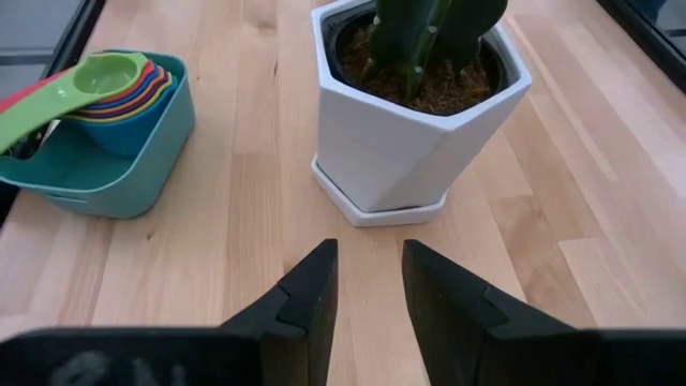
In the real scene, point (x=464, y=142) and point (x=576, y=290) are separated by 17 cm, point to point.
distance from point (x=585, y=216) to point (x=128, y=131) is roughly 41 cm
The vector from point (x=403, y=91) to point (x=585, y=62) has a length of 36 cm.
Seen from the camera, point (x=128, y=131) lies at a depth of 29 cm.
